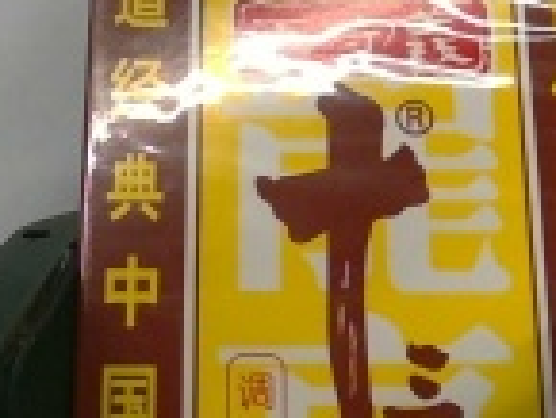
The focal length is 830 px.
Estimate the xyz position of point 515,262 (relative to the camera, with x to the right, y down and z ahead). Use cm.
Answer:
(2.2, 0.5, 7.8)

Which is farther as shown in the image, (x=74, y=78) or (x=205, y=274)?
(x=74, y=78)

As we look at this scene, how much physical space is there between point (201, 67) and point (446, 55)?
0.02 m

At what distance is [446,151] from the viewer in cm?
7.9

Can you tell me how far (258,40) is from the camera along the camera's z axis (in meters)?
0.08

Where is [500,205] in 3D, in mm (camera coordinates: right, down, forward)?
(21, 0, 79)

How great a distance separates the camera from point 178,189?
3.12 inches

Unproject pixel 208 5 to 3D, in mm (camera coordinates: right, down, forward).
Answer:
(-7, -20, 83)

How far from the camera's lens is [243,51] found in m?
0.08

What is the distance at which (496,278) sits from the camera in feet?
0.25

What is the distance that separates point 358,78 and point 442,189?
13 mm

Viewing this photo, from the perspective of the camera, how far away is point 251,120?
0.08 m

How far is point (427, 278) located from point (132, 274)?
0.03 metres

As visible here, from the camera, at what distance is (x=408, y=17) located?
0.269 ft

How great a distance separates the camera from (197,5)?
0.08 metres

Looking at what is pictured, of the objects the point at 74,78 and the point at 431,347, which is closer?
the point at 431,347

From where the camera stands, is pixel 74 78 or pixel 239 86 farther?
pixel 74 78

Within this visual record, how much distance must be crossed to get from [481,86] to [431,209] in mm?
13

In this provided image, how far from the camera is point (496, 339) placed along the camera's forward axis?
7.6 cm

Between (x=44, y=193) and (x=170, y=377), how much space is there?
0.07 meters
